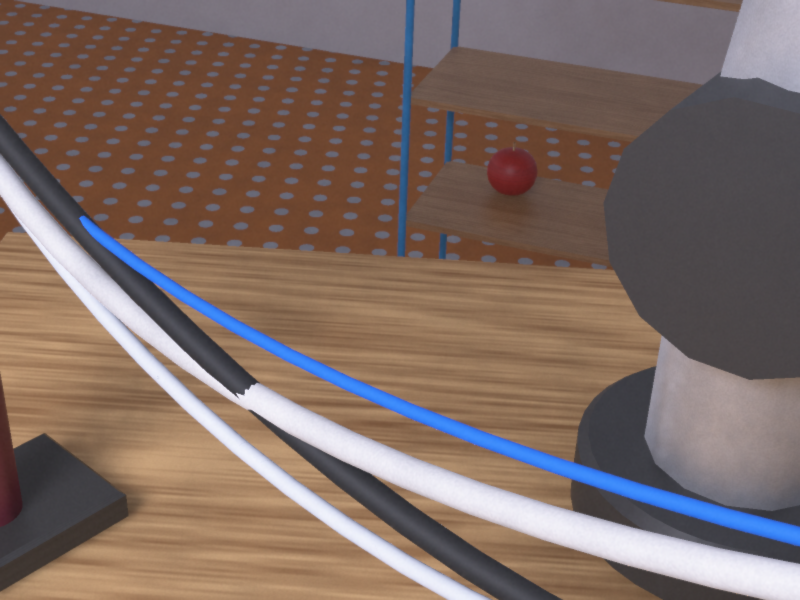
Q1. What's the distance from my viewpoint to the point at [723, 470]?
A1. about 45.7 centimetres

Q2. What's the distance from my viewpoint to the point at [445, 308]?
A2. about 63.8 centimetres

Q3. What's the distance from my viewpoint to the point at [227, 37]?
A3. about 279.7 centimetres

Q4. What's the distance from my viewpoint to the point at [86, 325]?
A4. about 61.5 centimetres

Q5. What's the distance from my viewpoint to the point at [55, 107]?
A5. about 244.2 centimetres

Q6. What's the distance from my viewpoint to the point at [263, 462]?
A6. about 32.6 centimetres

Q7. Compute the norm of the vector from the point at [227, 37] to the point at [445, 308].
A7. about 227.5 centimetres

